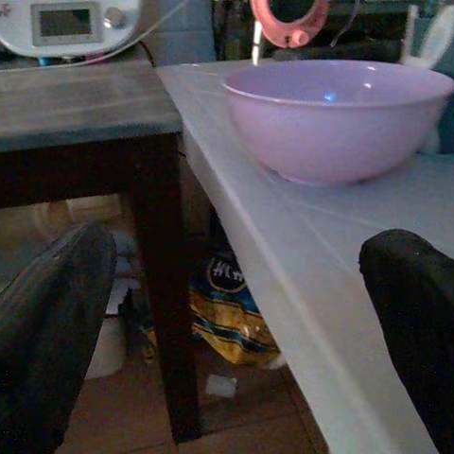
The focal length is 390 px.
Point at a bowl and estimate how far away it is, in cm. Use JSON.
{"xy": [325, 122], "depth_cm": 19.4}
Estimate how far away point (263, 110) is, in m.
0.207
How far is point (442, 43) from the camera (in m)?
0.247
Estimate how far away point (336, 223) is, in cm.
21.1
